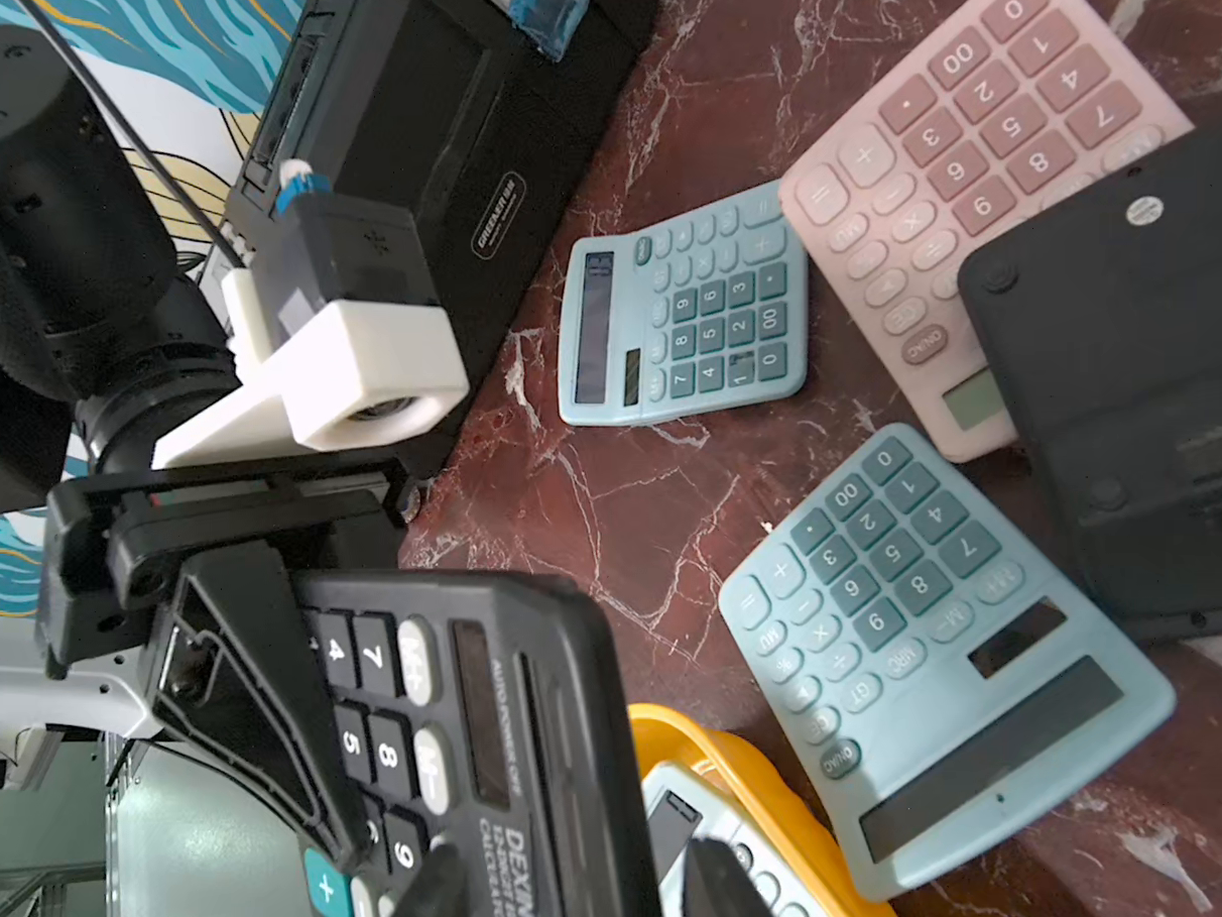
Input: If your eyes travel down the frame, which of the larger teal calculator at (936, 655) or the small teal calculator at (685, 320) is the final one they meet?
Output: the larger teal calculator
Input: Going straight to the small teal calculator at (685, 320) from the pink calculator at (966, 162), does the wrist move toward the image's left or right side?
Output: left
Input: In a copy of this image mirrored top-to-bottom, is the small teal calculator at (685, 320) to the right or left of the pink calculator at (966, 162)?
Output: left
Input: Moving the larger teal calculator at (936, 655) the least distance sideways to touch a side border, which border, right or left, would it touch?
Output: right
